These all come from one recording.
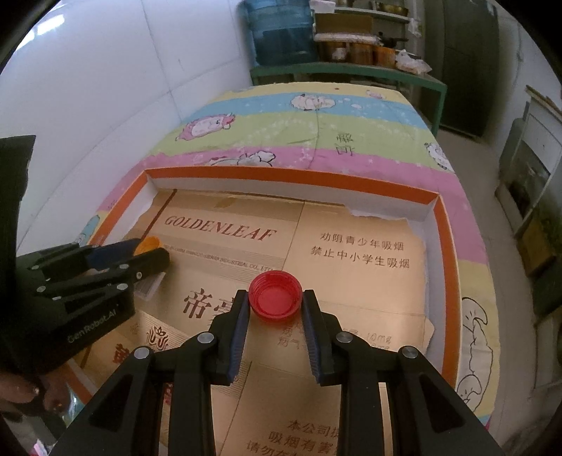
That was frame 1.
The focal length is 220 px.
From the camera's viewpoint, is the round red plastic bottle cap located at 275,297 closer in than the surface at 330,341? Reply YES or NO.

NO.

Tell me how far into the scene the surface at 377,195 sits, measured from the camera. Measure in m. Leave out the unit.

0.154

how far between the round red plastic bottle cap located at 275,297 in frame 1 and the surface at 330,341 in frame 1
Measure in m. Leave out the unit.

0.050

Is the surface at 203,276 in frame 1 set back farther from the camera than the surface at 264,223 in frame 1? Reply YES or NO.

NO.

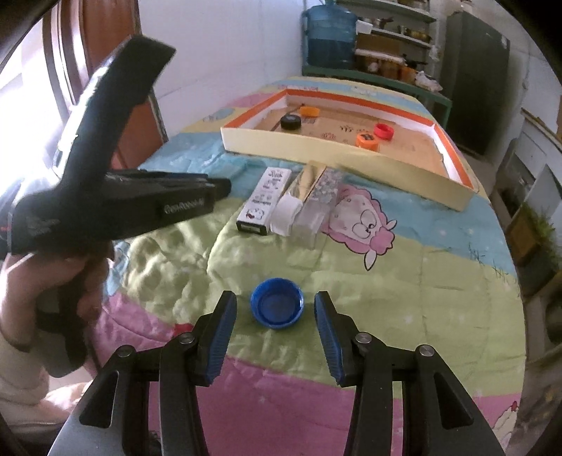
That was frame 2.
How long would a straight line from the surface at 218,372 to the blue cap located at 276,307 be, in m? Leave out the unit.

0.060

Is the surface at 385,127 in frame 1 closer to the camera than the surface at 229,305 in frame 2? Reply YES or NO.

NO.

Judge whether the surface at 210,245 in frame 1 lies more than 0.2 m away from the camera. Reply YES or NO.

NO.

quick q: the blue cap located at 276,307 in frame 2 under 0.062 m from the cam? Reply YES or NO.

NO.

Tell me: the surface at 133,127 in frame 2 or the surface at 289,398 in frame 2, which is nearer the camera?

surface at 289,398 in frame 2

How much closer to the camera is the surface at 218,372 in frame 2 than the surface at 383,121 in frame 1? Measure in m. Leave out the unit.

0.203

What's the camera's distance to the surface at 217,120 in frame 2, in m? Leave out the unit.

0.331

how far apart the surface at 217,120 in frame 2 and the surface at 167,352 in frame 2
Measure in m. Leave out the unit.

0.373

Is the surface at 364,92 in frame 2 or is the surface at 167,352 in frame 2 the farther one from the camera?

surface at 364,92 in frame 2

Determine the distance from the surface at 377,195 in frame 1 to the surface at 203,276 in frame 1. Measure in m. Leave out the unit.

0.145

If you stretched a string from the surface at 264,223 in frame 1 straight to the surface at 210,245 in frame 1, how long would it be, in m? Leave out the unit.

0.048

